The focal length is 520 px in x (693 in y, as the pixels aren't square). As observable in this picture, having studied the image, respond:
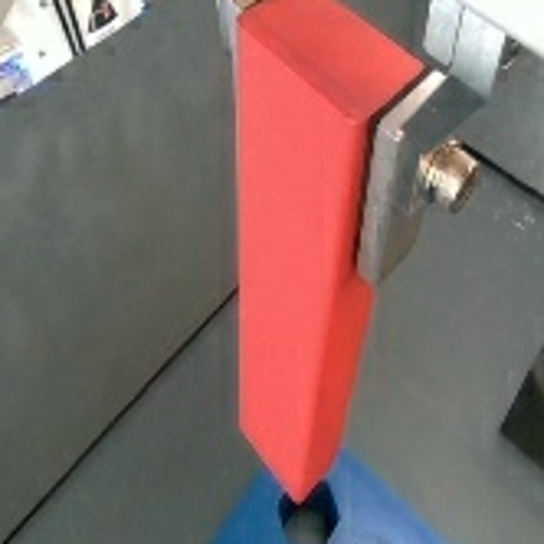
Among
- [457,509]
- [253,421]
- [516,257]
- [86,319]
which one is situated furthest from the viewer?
[516,257]

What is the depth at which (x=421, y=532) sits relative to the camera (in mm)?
343

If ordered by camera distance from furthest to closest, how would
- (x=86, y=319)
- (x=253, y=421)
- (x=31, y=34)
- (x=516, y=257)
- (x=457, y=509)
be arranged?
(x=31, y=34) → (x=516, y=257) → (x=86, y=319) → (x=457, y=509) → (x=253, y=421)

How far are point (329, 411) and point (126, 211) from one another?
0.313 m

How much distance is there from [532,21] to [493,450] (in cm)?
41.0

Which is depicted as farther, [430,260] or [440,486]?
[430,260]

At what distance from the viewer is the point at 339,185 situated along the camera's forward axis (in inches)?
4.59

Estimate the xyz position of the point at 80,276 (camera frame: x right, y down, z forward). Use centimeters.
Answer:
(-15.9, 0.3, 43.1)

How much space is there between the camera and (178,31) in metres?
0.480

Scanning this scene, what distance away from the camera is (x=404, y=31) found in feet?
2.097

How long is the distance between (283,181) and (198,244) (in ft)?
1.193

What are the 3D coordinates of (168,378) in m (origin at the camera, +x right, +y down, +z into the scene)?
(-0.094, 0.073, 0.470)

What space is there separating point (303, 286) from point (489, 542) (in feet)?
1.079

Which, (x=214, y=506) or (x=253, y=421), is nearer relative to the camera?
(x=253, y=421)

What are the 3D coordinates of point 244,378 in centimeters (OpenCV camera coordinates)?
(-1.1, 3.3, 20.8)

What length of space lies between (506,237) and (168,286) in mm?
355

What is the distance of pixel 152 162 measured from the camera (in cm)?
46.5

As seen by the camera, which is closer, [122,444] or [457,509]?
[457,509]

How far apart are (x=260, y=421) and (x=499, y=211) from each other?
0.446 metres

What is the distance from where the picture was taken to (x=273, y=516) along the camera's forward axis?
0.353 m

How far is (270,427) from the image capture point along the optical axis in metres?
0.209

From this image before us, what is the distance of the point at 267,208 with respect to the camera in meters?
0.144

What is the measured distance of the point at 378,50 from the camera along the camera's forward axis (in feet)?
0.395
